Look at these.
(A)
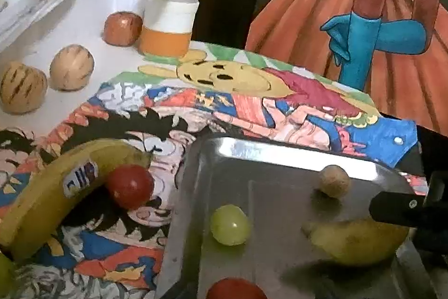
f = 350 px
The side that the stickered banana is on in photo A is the left.
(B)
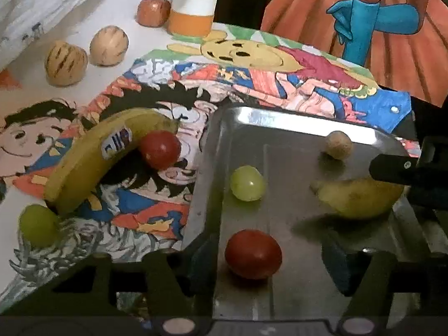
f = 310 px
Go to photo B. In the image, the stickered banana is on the left.
